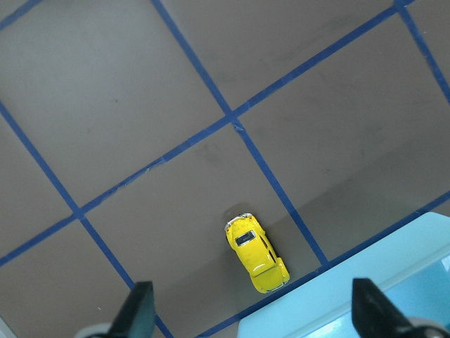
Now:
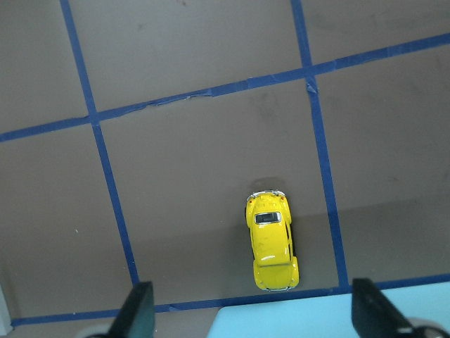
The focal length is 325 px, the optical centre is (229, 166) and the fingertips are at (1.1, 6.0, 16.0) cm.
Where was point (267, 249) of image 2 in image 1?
[254, 262]
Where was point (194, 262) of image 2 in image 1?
[204, 294]
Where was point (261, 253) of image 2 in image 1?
[251, 266]
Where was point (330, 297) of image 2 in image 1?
[318, 277]
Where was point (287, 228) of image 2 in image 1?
[263, 239]
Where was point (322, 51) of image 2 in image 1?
[235, 98]
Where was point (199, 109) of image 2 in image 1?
[160, 175]
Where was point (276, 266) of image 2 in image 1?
[267, 271]
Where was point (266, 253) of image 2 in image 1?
[254, 265]
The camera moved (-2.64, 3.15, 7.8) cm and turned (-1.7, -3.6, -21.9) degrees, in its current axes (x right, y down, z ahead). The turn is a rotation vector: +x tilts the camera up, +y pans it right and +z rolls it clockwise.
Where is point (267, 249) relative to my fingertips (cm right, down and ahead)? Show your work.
In image 1: (254, 262)
Lens distortion: small
With the camera's turn undone = (254, 262) rotated by (1.7, 3.6, 21.9) degrees = (238, 258)
Disparity in x = 238 - 267 = -29 px
Pixels from centre = 238 - 229 = 9 px
Depth = (focal length * move right - pixels from centre * move ahead) / disparity = (325 * (-2.64) - 9 * 7.8) / (-29) = (-858 - 70.2) / (-29) = -928.2 / (-29) = 32.0 cm
Right of the camera = (x - centre x) * depth / focal length = (267 - 229) * 32.0 / 325 = 3.7 cm
Down from the camera = (y - centre y) * depth / focal length = (249 - 166) * 32.0 / 325 = 8.2 cm
From the fingertips = (right, down, depth) - fingertips = (3.7, 8.2, 32.0) - (1.1, 6.0, 16.0) = (2.6, 2.2, 16.0) cm
Is that point where the fingertips would close? no
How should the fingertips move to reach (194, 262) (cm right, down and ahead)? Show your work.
In image 1: (204, 294)
Lens distortion: small
With the camera's turn undone = (204, 294) rotated by (1.7, 3.6, 21.9) degrees = (181, 268)
Disparity in x = 181 - 194 = -13 px
Pixels from centre = 181 - 229 = -48 px
Depth = (focal length * move right - pixels from centre * move ahead) / disparity = (325 * (-2.64) - (-48) * 7.8) / (-13) = (-858 - (-374.4)) / (-13) = -483.6 / (-13) = 37.2 cm
Right of the camera = (x - centre x) * depth / focal length = (194 - 229) * 37.2 / 325 = -4.0 cm
Down from the camera = (y - centre y) * depth / focal length = (262 - 166) * 37.2 / 325 = 11.0 cm
From the fingertips = (right, down, depth) - fingertips = (-4.0, 11.0, 37.2) - (1.1, 6.0, 16.0) = (-5.1, 5.0, 21.2) cm
Is that point where the fingertips would close? no
